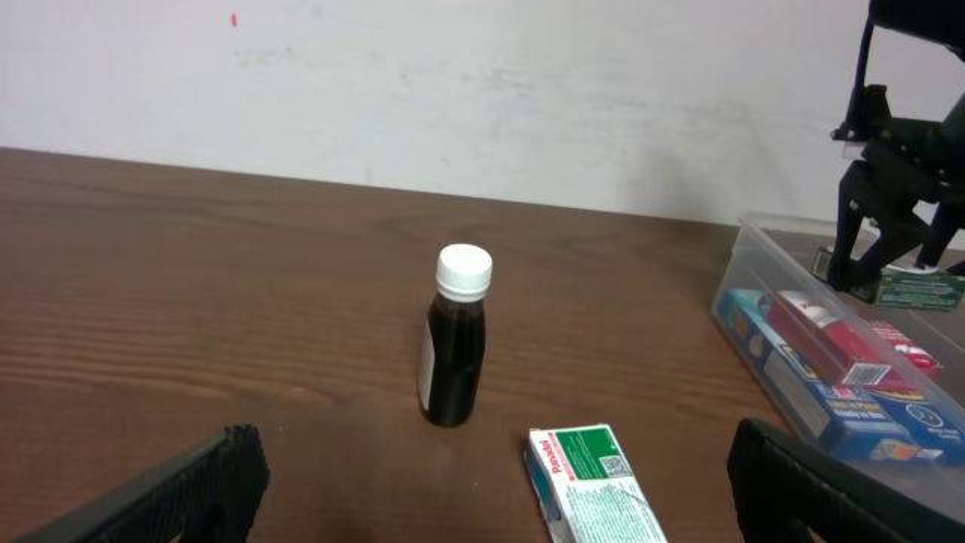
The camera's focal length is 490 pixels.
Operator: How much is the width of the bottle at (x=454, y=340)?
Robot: 3.5 cm.
